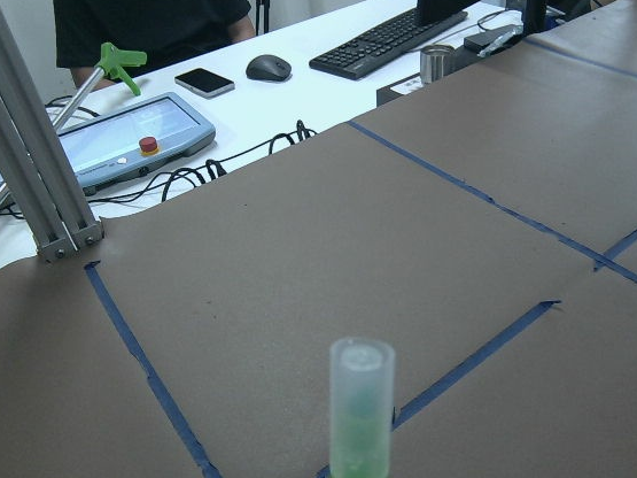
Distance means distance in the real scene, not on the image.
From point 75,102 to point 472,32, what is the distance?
88.0 cm

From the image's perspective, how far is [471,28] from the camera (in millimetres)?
1267

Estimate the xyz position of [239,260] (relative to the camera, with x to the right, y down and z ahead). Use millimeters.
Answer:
(-83, 22, 560)

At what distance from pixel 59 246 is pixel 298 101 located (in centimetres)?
61.6

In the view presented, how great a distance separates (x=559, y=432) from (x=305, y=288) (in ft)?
0.81

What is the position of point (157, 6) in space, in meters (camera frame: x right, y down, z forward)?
(-0.409, -0.592, 1.354)

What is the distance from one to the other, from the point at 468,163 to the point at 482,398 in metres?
0.33

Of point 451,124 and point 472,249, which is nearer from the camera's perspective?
point 472,249

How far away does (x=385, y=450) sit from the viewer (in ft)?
0.57

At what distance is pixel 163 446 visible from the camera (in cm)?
40.3

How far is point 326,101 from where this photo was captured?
3.452 ft

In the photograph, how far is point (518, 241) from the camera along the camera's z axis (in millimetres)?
540

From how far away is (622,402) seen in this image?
0.39m

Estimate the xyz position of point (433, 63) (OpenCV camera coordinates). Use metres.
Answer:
(0.192, -0.293, 0.889)

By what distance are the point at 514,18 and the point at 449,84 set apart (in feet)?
1.99

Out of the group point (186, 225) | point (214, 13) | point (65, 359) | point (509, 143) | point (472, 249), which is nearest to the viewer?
point (65, 359)

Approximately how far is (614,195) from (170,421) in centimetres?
50.5

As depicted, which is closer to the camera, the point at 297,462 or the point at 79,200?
the point at 297,462

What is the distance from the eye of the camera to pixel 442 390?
41.7 cm

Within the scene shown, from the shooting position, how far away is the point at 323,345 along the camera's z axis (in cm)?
46.3

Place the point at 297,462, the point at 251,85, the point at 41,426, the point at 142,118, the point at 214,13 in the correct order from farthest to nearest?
the point at 214,13 > the point at 251,85 > the point at 142,118 > the point at 41,426 > the point at 297,462

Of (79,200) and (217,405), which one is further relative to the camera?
(79,200)

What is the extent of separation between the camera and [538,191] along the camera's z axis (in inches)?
23.67
